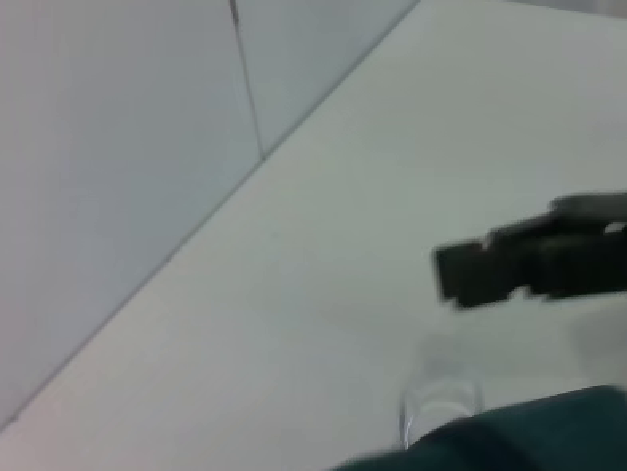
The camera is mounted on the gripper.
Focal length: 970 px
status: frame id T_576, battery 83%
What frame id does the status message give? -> The frame id is T_576.
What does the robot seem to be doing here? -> Possibly reaching for a clear object
Please tell me the depth of point x=465, y=342 as seen from the camera. I need it in centimetres. Tell me briefly. -> Depth: 52.4 cm.
From the viewpoint of this shot, is the pale panelled wall near x=66, y=93 under 100 cm away? Return a boolean. -> true
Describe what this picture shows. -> A blurry view of a pale, smooth surface beside a light grey panel, with a dark gripper at the right, a clear rounded object below it and something dark teal along the bottom edge.
Point x=190, y=31: how much farther than point x=43, y=122, in centimetres? Answer in a sentence. -> I'd say 7.4 cm.
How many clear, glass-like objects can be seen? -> Just one
